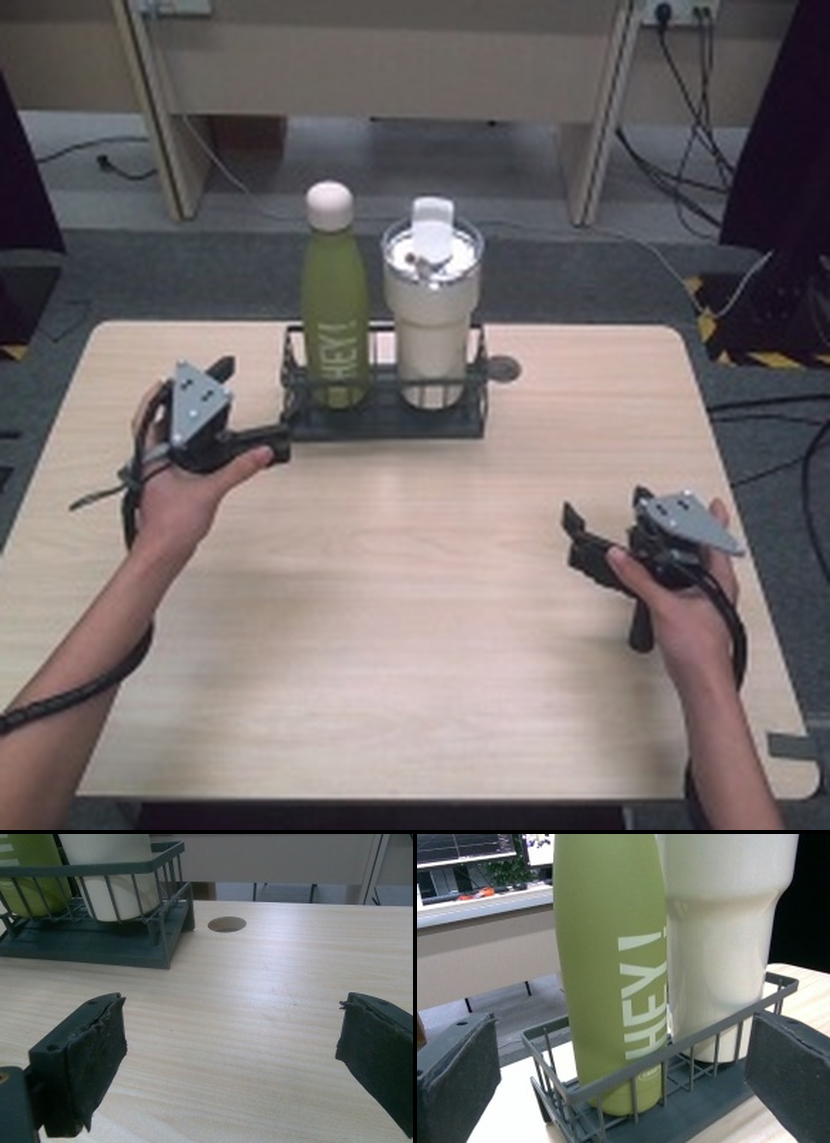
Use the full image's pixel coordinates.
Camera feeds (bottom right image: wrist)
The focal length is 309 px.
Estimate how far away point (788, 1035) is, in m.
0.078
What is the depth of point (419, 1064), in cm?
6.6
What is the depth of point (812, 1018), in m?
0.400
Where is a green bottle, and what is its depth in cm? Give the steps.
Location: (615, 967)
Edge pixels: (559, 960), (666, 950)
Size in the image = √((666 - 559)² + (960 - 950)²) = 107 px
Physical size ≈ 6.5 cm
Distance from the camera = focal length · physical size / size in the image = 309 · 6.5 / 107 = 18.8 cm
